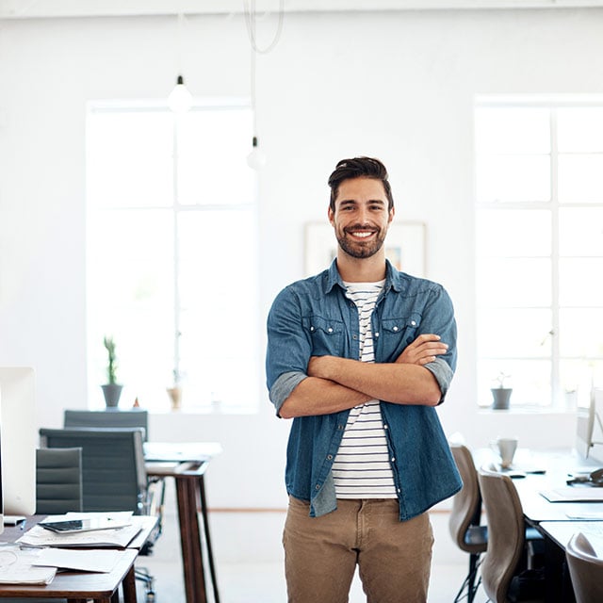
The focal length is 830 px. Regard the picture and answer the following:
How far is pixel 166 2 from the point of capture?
564cm

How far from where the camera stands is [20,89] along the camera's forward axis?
587 centimetres

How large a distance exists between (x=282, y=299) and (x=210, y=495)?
12.2 ft

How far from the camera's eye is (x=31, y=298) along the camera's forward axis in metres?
5.85

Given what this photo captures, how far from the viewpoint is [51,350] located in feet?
19.2

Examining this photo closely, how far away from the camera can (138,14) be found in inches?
227

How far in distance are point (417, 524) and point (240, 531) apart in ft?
11.8

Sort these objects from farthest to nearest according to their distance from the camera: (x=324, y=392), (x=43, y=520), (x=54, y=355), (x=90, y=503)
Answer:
1. (x=54, y=355)
2. (x=90, y=503)
3. (x=43, y=520)
4. (x=324, y=392)

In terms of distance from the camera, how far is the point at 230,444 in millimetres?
5750

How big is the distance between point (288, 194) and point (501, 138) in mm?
1617

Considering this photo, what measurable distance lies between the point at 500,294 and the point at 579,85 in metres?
1.54

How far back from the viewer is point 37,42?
5879 mm

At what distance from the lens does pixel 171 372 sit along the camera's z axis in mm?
6016

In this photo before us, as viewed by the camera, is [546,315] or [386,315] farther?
[546,315]

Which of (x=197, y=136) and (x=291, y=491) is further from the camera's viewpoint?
(x=197, y=136)

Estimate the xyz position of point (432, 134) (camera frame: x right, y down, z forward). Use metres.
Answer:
(0.91, -1.15, 5.72)

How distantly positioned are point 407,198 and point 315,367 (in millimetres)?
3656

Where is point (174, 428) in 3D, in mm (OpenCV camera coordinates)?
(-880, 880, 5770)

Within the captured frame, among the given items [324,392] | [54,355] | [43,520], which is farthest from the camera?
[54,355]

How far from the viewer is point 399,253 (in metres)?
5.71

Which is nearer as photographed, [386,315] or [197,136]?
[386,315]

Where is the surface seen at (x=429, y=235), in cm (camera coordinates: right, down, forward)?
(88, -46, 572)

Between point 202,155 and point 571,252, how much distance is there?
2.76 metres
